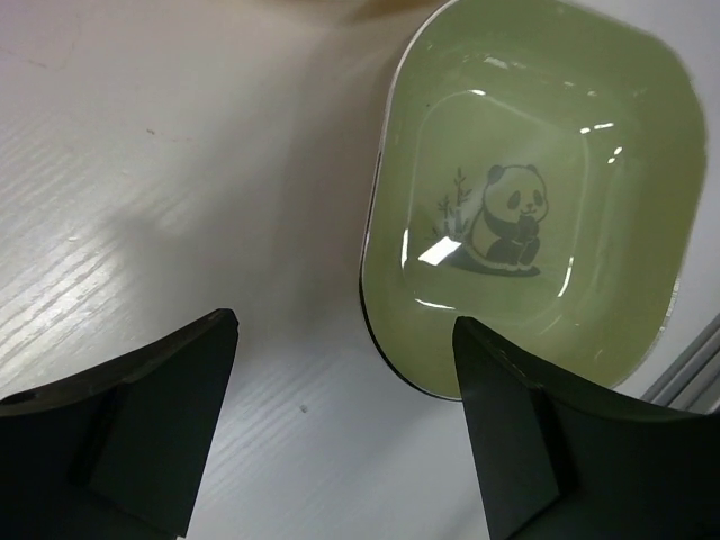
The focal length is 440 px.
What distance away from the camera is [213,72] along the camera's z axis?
144 mm

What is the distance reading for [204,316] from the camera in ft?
0.46

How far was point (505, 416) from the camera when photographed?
95 millimetres

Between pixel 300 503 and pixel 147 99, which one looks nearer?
pixel 147 99

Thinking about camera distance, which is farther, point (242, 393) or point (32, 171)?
point (242, 393)

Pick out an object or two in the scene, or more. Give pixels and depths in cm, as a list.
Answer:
- dish (540, 190): 19.2 cm

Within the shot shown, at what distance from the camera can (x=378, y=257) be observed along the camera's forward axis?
172 mm

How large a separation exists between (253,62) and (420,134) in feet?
0.21

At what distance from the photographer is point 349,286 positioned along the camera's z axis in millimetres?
171

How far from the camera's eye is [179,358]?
0.11 m

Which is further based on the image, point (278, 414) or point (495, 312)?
point (495, 312)

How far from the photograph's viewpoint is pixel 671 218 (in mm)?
190

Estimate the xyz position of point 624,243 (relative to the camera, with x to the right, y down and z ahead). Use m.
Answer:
(0.122, -0.014, 0.202)

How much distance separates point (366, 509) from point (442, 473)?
0.04 m

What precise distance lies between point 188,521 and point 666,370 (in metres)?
0.25

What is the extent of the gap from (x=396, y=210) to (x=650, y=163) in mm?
118

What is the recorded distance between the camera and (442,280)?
0.18 meters

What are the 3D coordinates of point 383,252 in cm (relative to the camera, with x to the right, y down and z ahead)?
(0.9, -0.8, 17.2)
